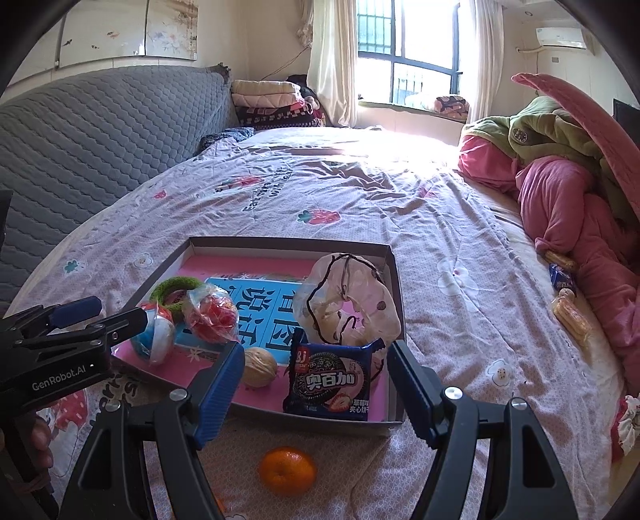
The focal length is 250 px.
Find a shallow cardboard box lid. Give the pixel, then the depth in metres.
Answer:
[280,267], 0.319 metres

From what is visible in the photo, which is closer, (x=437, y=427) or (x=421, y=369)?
(x=437, y=427)

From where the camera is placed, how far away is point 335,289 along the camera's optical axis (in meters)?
0.20

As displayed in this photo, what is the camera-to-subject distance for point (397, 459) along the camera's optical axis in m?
0.14

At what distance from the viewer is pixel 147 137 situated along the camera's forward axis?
0.71m

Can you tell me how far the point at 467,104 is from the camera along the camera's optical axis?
1849mm

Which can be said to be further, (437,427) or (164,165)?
(164,165)

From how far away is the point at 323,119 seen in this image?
6.509 feet

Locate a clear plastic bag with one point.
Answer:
[352,308]

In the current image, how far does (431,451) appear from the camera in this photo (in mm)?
139

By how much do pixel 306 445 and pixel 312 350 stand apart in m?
0.08

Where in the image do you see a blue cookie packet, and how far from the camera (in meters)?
[334, 382], 0.160 meters

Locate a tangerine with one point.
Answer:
[287, 470]

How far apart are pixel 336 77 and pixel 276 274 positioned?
2527 millimetres

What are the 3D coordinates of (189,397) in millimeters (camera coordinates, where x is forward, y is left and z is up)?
(71, 45, -41)

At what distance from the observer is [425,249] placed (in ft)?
1.15

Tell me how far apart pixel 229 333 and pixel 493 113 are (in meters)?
3.24

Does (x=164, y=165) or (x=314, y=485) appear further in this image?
(x=164, y=165)

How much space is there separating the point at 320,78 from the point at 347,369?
2.63 m

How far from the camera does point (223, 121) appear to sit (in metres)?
1.30

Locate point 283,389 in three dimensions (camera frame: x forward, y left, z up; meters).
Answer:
(0.188, 0.028, -0.091)

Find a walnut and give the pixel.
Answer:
(260, 366)
